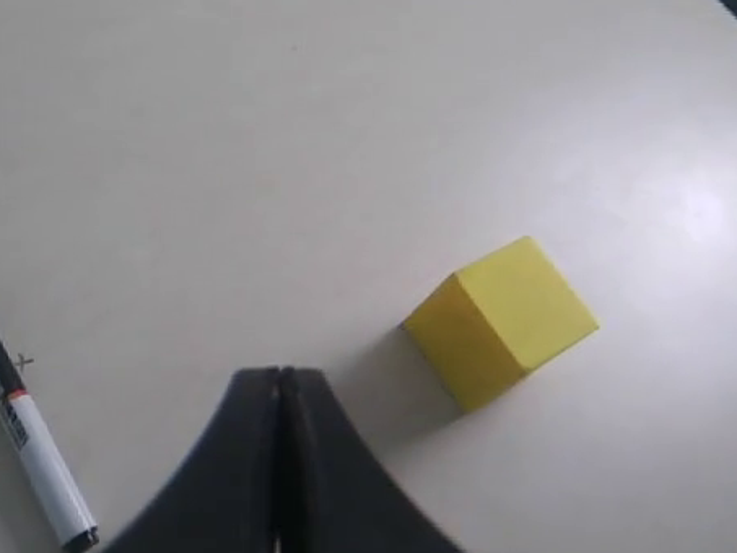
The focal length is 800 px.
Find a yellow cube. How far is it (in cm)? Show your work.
Pixel: (503, 316)
Edge pixels: (431, 364), (561, 277)
Span in the image = sqrt((561 - 431)^2 + (364 - 277)^2) = 156 px
Real span: about 8.1 cm
Distance from the camera = focal length * real span / span in the image = 800 * 8.1 / 156 = 41.5 cm
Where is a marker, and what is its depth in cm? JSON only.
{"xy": [74, 524], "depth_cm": 33.6}
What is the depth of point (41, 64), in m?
0.472
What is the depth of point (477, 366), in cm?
39.9
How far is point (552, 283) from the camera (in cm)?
40.2
